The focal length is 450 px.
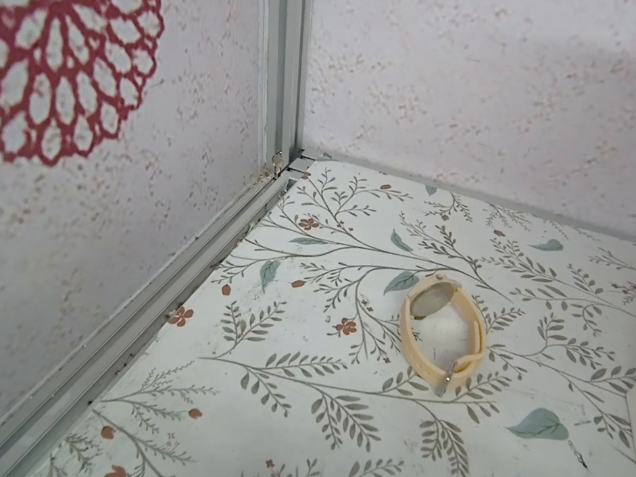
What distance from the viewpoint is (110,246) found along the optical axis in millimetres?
322

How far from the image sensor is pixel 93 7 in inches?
10.32

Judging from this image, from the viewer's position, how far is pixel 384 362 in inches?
10.75

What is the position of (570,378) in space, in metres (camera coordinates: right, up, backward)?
(0.149, -0.079, -0.276)

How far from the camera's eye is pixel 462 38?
0.41 m

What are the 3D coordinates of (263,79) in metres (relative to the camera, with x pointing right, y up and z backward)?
(-0.057, 0.149, -0.462)

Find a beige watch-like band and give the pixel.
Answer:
[440, 336]

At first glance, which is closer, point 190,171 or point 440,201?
point 190,171

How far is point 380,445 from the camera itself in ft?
0.76

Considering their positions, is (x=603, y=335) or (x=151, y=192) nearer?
(x=603, y=335)

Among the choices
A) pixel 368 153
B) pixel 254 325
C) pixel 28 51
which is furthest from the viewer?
pixel 368 153

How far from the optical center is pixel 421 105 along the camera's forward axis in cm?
45.2

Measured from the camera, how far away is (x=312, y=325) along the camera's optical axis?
0.29 meters

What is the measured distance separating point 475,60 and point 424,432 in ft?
1.01

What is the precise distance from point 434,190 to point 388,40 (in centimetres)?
13.7

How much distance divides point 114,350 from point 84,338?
0.189ft

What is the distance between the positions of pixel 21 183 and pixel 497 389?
0.29m

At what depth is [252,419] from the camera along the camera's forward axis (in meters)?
0.24
